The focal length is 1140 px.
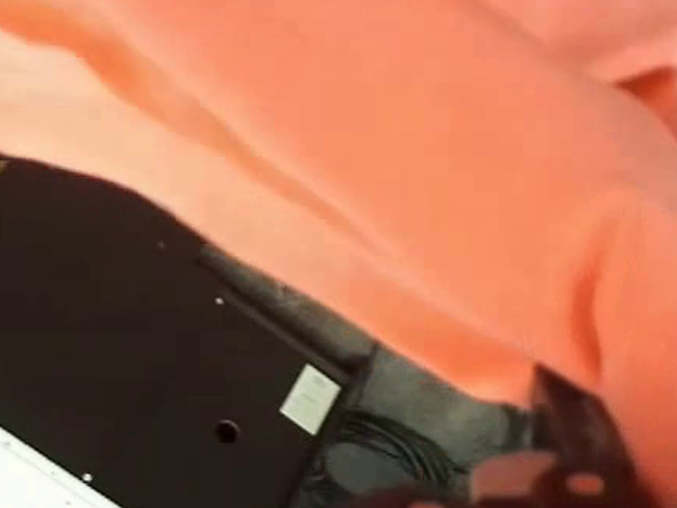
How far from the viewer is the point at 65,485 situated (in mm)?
1416

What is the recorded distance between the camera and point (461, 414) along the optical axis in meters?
1.724

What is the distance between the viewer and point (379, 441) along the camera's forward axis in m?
1.750

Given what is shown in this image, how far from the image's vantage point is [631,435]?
141mm

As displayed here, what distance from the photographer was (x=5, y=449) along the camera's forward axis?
55.95 inches

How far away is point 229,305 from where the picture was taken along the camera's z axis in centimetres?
170.4

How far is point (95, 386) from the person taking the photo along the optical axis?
59.14 inches

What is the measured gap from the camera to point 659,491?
5.32 inches

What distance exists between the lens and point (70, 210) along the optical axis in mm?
1687
